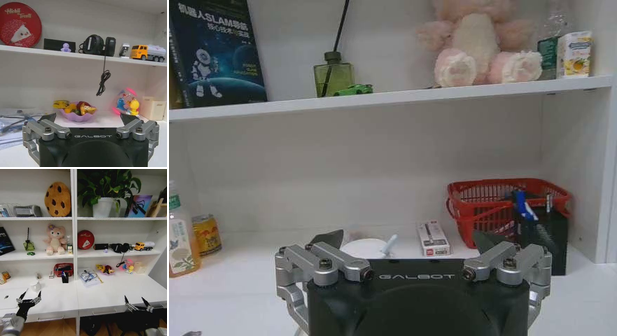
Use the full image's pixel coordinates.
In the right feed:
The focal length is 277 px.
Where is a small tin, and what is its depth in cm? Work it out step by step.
Location: (208, 235)
Edge pixels: (202, 216), (212, 252)
Size in pixels = √((212 − 202)² + (252 − 216)²) = 37 px
Actual size ≈ 9.3 cm
Distance = focal length × actual size / size in pixels = 277 × 9.3 / 37 = 69.6 cm
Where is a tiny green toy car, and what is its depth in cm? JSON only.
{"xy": [352, 88], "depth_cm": 52.7}
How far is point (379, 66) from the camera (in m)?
0.689
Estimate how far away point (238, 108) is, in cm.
49.6
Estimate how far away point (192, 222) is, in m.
0.659
